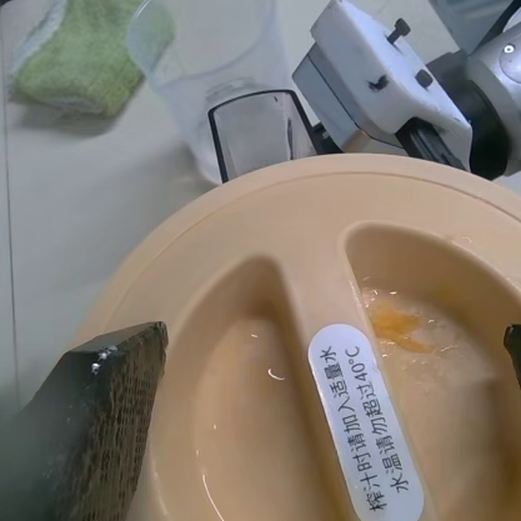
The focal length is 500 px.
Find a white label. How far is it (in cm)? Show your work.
Location: (382, 480)
Endpoints: (333, 440), (396, 418)
Apparent size = √((396 − 333)² + (440 − 418)²) = 67 px
True size ≈ 1.2 cm
Depth = focal length × true size ÷ apparent size = 500 × 1.2 ÷ 67 = 9.0 cm
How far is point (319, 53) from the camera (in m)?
0.163
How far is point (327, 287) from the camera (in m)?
0.105
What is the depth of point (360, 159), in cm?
12.5
